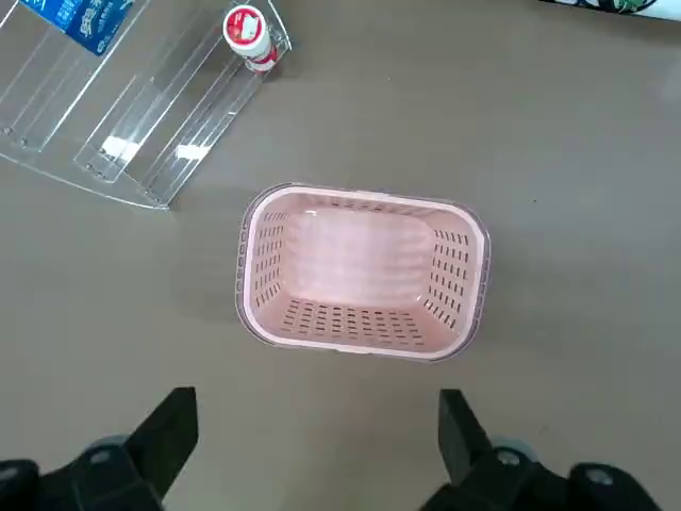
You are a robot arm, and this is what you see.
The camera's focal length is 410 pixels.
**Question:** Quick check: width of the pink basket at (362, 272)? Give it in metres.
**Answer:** 0.199 m

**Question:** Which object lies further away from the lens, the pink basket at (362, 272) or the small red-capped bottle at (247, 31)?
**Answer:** the pink basket

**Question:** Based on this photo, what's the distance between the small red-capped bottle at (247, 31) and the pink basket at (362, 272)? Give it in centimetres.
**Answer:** 37.3 cm

